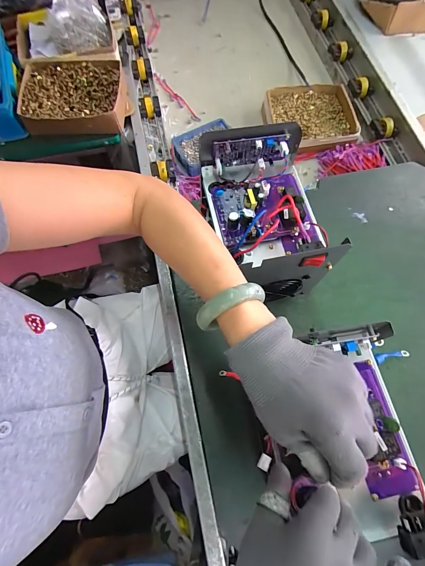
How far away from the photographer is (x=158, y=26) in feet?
3.310

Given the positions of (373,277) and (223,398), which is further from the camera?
(373,277)

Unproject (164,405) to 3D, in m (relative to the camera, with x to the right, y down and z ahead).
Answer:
(-0.096, 0.245, 0.590)

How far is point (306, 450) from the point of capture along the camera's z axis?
0.238 meters

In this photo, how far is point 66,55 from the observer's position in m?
0.702

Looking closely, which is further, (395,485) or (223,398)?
(223,398)

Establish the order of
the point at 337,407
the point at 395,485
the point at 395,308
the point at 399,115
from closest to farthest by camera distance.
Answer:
1. the point at 337,407
2. the point at 395,485
3. the point at 395,308
4. the point at 399,115

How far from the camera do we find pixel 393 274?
562 millimetres

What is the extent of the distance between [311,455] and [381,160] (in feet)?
2.385

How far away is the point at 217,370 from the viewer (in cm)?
49.4

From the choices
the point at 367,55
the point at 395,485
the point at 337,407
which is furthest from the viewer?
the point at 367,55

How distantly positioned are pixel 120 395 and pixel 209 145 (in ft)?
1.372

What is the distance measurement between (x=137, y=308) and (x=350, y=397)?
1.634 ft

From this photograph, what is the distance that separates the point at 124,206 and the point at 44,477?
24.8cm

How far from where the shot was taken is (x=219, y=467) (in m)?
0.433

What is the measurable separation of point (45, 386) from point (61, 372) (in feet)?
0.055

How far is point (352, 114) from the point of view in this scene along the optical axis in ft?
2.525

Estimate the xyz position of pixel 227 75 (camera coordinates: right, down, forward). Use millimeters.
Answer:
(47, -638, 912)

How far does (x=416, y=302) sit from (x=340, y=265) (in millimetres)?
144

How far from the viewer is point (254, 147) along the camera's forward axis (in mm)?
441

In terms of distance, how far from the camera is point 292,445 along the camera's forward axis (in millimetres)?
240

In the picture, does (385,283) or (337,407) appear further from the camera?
(385,283)

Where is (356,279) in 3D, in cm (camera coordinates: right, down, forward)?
(27.3, -0.6, 56.2)
